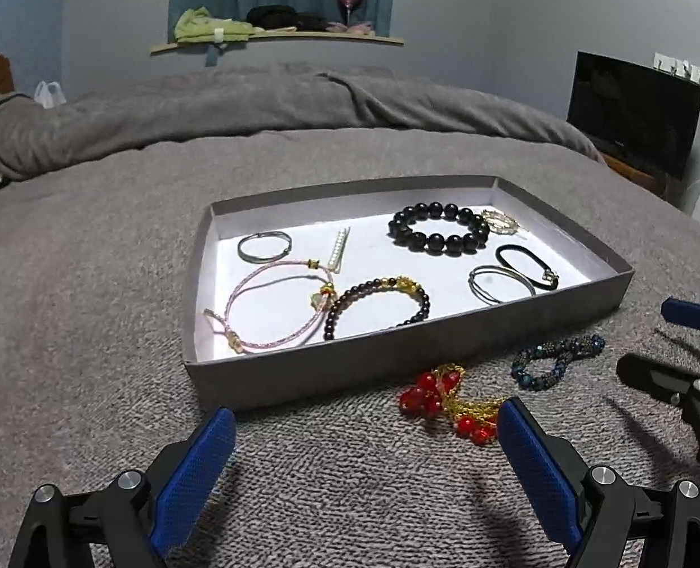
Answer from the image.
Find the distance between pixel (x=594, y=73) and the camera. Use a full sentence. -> Seen from the camera, pixel (x=594, y=73) lies at a depth of 1131 millimetres.
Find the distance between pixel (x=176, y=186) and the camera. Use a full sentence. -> Seen from the camera, pixel (x=176, y=186) lies at a depth of 401 millimetres.
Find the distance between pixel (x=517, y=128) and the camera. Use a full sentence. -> Seen from the camera, pixel (x=517, y=128) lies at a depth of 760 millimetres.
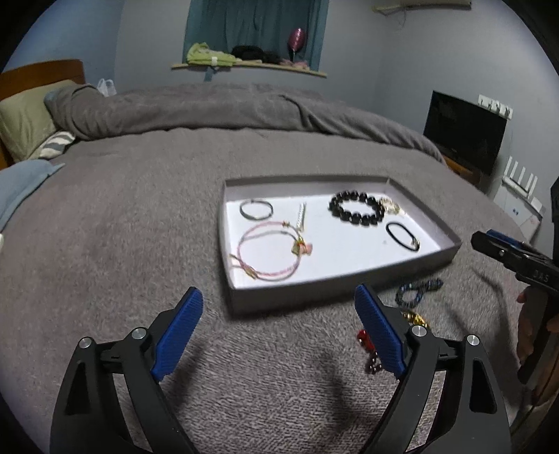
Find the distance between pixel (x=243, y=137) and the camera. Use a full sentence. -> Seen from the camera, pixel (x=243, y=137) lies at a depth of 572 millimetres.
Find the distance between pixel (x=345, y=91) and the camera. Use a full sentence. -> Seen from the camera, pixel (x=345, y=91) lies at a depth of 2027 millimetres.
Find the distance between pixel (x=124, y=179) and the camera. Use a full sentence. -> Seen from the camera, pixel (x=124, y=179) lies at a depth of 328 millimetres.
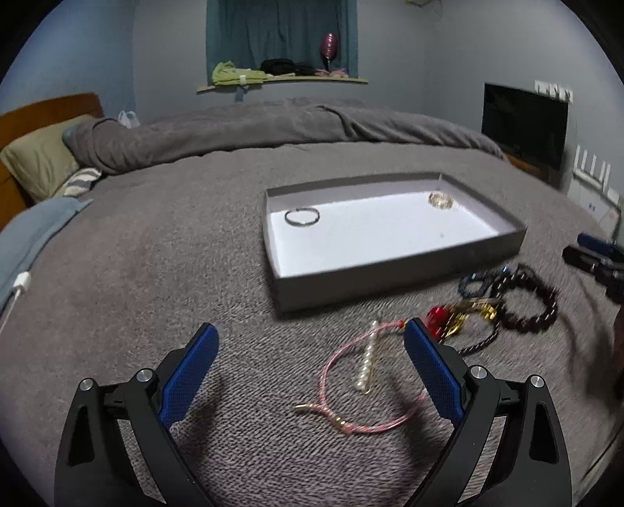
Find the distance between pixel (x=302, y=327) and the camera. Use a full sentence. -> Seen from the camera, pixel (x=302, y=327) lies at a depth of 170 millimetres.
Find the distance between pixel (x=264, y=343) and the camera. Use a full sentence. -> Seen from the camera, pixel (x=264, y=343) lies at a depth of 158 millimetres.
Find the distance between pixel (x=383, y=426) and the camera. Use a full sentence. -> Seen from the camera, pixel (x=383, y=426) lies at a depth of 99 millimetres.
